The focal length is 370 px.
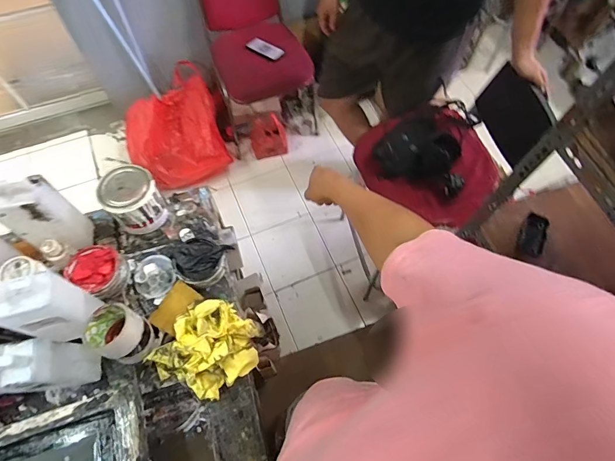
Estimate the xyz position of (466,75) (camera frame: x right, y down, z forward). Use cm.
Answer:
(105.0, -102.7, 244.3)

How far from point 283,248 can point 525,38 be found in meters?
1.181

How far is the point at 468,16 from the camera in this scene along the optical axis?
1056 mm

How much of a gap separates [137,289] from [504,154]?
3.679ft

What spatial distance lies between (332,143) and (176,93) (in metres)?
0.832

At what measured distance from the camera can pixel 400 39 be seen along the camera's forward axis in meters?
1.104

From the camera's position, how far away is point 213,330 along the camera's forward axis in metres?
0.705

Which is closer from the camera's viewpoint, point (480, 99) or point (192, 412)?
point (192, 412)

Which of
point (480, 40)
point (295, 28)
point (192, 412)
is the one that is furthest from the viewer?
point (480, 40)

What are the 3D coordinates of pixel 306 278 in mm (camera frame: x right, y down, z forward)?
(-4, 216, 1674)

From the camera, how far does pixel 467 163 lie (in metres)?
1.137

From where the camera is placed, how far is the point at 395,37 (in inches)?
43.68

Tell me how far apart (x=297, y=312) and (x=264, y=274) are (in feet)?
0.753

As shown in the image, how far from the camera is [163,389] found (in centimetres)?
69.9

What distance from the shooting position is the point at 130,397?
0.629 meters

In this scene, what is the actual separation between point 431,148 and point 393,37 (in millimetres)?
370

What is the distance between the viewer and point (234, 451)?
66.1 centimetres

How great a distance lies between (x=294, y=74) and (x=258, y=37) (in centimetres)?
22.3

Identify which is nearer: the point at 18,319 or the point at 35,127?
the point at 18,319

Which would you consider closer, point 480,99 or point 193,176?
point 480,99

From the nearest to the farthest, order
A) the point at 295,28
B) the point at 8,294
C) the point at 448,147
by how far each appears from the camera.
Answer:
1. the point at 8,294
2. the point at 448,147
3. the point at 295,28

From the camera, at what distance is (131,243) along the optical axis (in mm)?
832

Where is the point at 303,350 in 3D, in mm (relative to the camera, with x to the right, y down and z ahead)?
(-16, 501, 1548)
